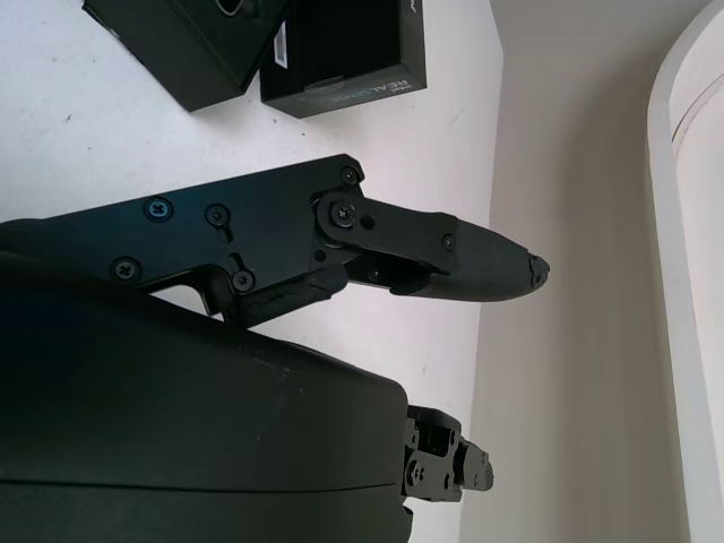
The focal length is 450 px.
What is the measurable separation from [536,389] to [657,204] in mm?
341

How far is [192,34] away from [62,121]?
6.0 cm

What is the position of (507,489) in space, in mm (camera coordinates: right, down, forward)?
(214, 342, 696)

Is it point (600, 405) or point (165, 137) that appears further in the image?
point (600, 405)

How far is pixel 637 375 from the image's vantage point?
67.1cm

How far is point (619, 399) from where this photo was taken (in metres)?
0.671

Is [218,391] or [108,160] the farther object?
[108,160]

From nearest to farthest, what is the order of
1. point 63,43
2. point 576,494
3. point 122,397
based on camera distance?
point 122,397 → point 63,43 → point 576,494

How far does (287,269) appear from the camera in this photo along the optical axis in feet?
0.275

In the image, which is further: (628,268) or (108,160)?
(628,268)

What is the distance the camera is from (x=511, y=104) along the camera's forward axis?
945mm

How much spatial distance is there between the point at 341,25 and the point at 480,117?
47.6 cm

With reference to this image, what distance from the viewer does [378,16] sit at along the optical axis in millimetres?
230

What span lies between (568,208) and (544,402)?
36.1cm

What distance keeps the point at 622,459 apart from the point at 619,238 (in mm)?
361

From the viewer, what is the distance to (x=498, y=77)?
77.5 cm

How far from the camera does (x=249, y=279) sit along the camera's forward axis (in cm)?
8.0

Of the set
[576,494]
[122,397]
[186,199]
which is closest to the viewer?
[122,397]

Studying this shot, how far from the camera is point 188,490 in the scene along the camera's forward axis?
6.0cm

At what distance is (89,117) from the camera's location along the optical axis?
178 millimetres

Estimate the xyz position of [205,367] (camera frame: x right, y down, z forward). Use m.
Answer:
(-0.024, 0.014, 0.063)

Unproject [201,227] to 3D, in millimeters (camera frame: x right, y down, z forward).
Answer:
(-29, -8, 77)

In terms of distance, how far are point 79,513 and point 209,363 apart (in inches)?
0.87
